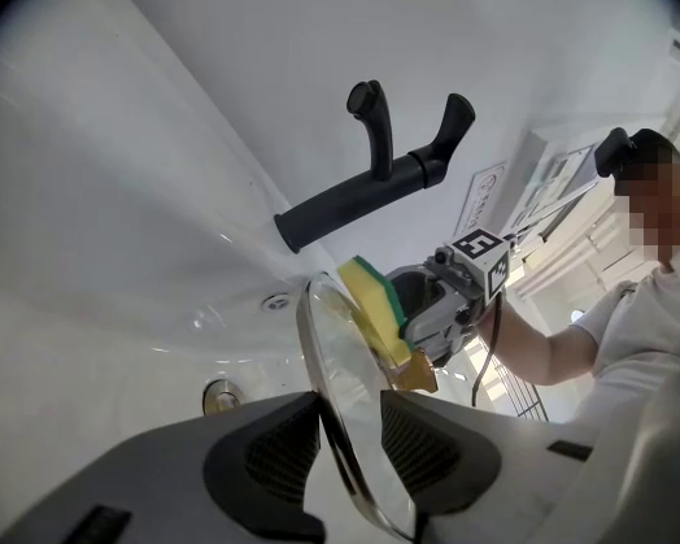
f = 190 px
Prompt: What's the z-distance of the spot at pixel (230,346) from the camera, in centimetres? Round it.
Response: Approx. 18 centimetres.

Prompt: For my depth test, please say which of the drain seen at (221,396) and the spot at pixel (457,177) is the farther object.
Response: The spot at pixel (457,177).

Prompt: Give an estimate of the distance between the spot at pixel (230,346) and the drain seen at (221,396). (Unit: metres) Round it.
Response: Approx. 0.05 metres.

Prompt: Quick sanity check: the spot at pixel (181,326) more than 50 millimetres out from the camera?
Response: Yes.

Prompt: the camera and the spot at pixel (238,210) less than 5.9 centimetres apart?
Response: No.

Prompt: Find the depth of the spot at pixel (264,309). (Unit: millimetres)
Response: Approx. 174 millimetres.

